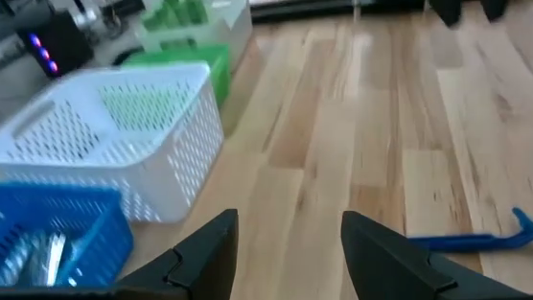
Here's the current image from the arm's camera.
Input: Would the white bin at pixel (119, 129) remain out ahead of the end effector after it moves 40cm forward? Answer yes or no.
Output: no
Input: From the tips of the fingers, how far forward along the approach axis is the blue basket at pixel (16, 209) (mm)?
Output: roughly 170mm
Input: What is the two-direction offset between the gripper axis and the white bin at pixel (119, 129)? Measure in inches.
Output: 7.8in to the left, 1.1in down
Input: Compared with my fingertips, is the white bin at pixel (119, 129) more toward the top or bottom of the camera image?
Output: top
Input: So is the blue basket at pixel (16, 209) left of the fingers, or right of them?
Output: left
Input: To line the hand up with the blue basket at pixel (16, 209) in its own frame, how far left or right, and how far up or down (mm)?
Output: 248mm to the left, 77mm down
